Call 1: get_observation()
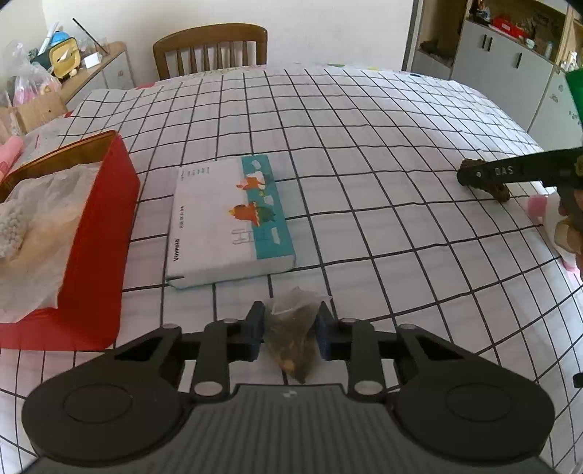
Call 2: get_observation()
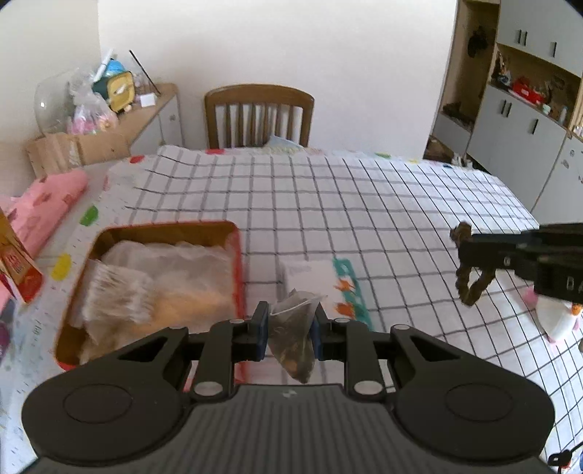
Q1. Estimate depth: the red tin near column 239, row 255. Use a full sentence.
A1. In camera coordinates, the red tin near column 239, row 255 has a depth of 0.272 metres.

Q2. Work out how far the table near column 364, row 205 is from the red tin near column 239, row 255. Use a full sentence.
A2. The vector from the table near column 364, row 205 to the red tin near column 239, row 255 has a length of 0.261 metres.

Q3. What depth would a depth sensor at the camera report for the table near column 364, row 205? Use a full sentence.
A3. The distance between the camera and the table near column 364, row 205 comes out to 0.448 metres.

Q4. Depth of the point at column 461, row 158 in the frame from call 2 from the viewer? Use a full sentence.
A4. From the lens, the point at column 461, row 158 in the frame from call 2 is about 2.277 metres away.

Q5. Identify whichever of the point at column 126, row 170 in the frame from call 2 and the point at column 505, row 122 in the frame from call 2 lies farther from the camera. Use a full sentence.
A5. Between the point at column 126, row 170 in the frame from call 2 and the point at column 505, row 122 in the frame from call 2, the object deeper in the scene is the point at column 505, row 122 in the frame from call 2.

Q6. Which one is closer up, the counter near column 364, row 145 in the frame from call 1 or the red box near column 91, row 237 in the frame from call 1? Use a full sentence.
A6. Looking at the counter near column 364, row 145 in the frame from call 1 and the red box near column 91, row 237 in the frame from call 1, the camera sits closer to the red box.

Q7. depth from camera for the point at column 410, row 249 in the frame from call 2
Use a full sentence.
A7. The point at column 410, row 249 in the frame from call 2 is at a depth of 0.379 metres.

